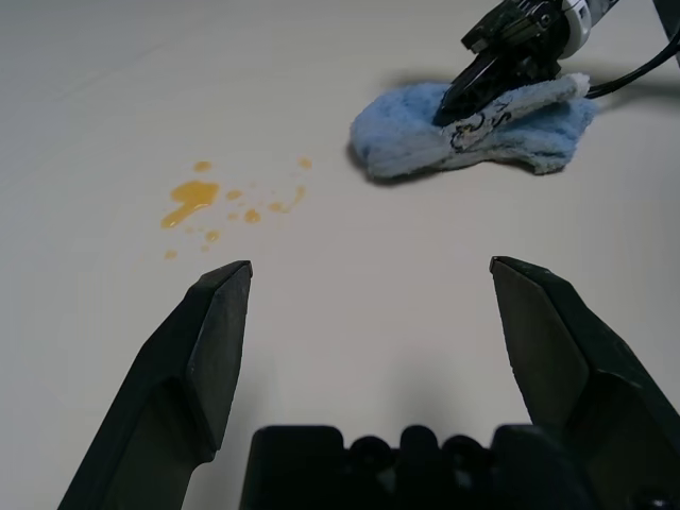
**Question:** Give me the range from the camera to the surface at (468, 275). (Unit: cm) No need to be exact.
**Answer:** 24

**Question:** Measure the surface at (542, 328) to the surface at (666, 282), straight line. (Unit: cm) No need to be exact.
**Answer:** 19

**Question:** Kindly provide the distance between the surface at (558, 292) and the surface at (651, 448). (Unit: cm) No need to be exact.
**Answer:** 4

